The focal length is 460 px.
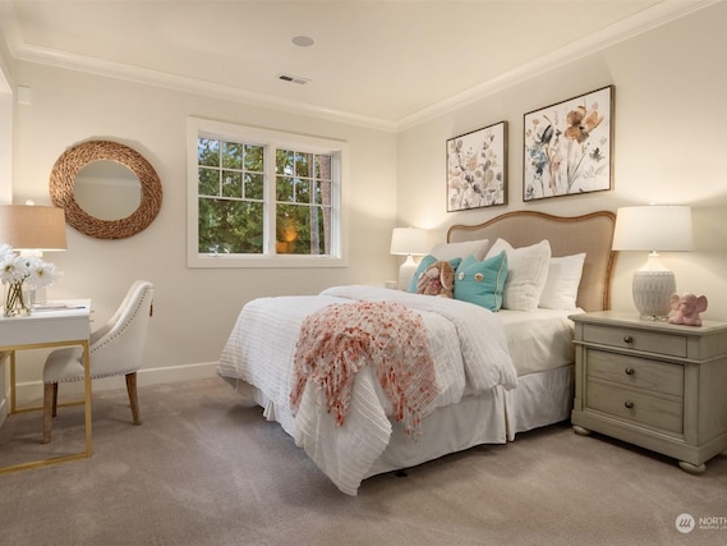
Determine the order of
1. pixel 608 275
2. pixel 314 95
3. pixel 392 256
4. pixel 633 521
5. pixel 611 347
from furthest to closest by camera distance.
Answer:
pixel 392 256 → pixel 314 95 → pixel 608 275 → pixel 611 347 → pixel 633 521

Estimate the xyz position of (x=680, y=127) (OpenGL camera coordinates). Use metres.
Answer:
(1.91, 0.88, -2.79)

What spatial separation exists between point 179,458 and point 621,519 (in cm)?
206

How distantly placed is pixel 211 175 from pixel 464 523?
141 inches

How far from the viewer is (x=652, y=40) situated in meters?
2.92

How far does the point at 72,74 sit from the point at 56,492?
3048mm

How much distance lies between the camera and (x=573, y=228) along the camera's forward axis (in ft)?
11.0

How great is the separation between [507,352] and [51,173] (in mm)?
3474

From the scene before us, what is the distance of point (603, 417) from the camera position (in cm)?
261

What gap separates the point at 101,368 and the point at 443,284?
2.20 meters

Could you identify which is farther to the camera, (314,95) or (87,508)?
(314,95)

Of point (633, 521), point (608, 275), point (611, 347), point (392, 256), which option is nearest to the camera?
point (633, 521)

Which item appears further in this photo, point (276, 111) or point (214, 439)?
point (276, 111)

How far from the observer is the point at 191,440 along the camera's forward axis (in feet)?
8.68

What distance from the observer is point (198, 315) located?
13.4 feet

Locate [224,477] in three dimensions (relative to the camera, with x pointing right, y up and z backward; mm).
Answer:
(-661, -969, -2193)

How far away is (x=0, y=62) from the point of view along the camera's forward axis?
2.84m

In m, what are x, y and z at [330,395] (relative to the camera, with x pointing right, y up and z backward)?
(-0.14, -0.52, -1.98)

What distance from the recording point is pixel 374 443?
1.92 m

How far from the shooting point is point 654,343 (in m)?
2.39

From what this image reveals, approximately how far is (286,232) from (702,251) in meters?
3.38

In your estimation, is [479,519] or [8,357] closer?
[479,519]

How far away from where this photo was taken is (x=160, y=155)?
3.90 m
